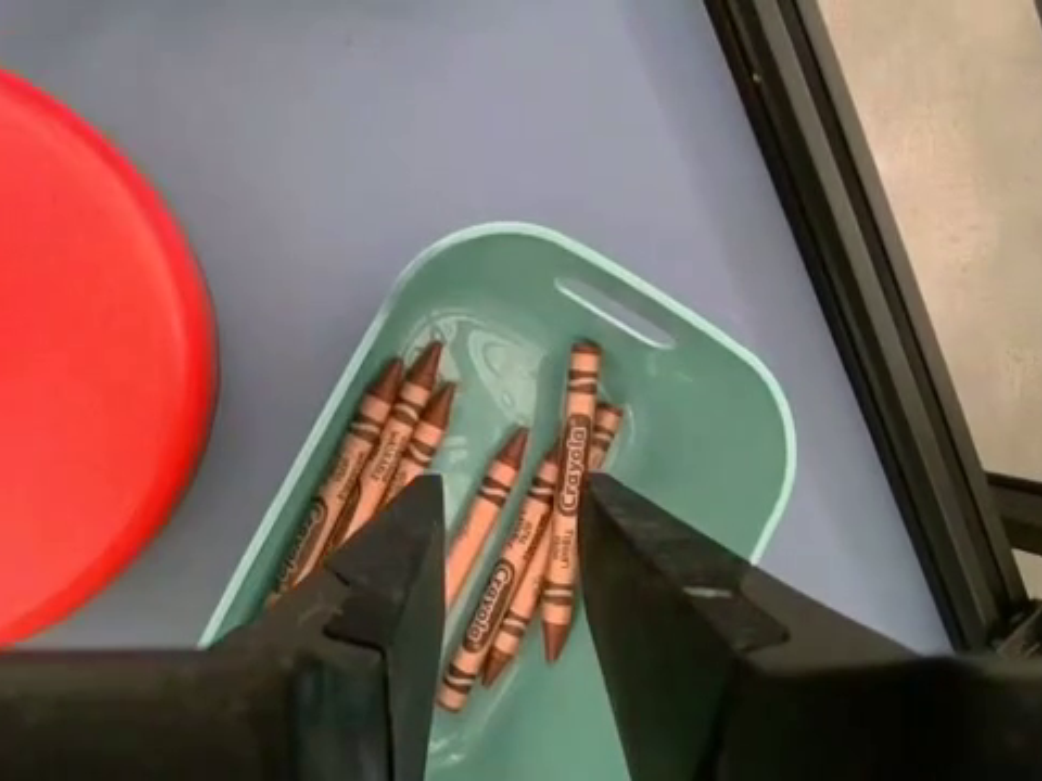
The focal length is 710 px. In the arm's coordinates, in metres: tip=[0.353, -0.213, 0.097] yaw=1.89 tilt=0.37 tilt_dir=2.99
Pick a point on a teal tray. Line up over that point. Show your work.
Teal tray: at (710, 437)
Going straight down, the gripper lands at: (429, 449)
Error right in the image ≈ 0.069 m
Error up in the image ≈ 0.005 m
Image right, in the arm's axes = (cos(yaw), sin(yaw)) = (cos(1.89), sin(1.89)) = (-0.314, 0.949)
Image up, in the arm's axes = (-sin(yaw), cos(yaw)) = (-0.949, -0.314)
Move = error right · image right + error up · image up = 0.069 · (-0.314, 0.949) + 0.005 · (-0.949, -0.314) = (-0.026, 0.064) m
Target = tip + move = (0.353, -0.213) + (-0.026, 0.064) = (0.327, -0.149) m
Distance to move = √((-0.026)² + 0.064²) = 0.069 m
Lined up already (within 0.02 m)? 0.069 ≥ 0.02, so no
